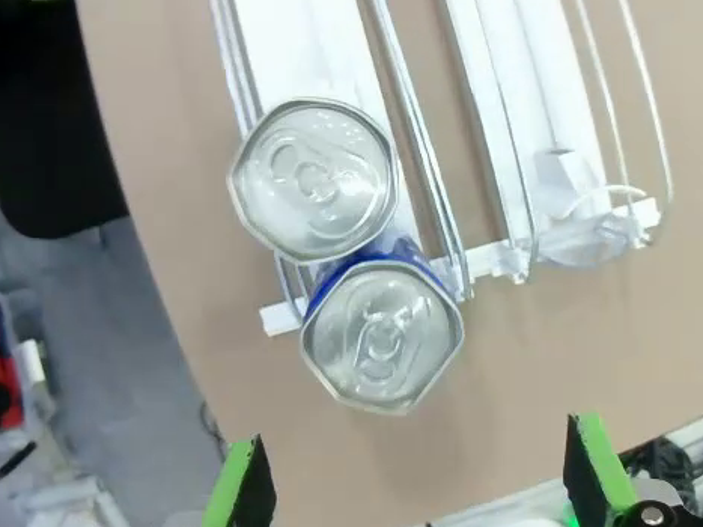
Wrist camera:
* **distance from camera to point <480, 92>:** 0.291 m.
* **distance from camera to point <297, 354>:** 0.325 m.
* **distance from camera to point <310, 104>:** 0.164 m.
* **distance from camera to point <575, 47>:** 0.289 m.
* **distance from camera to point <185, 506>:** 1.370 m.
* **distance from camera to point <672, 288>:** 0.314 m.
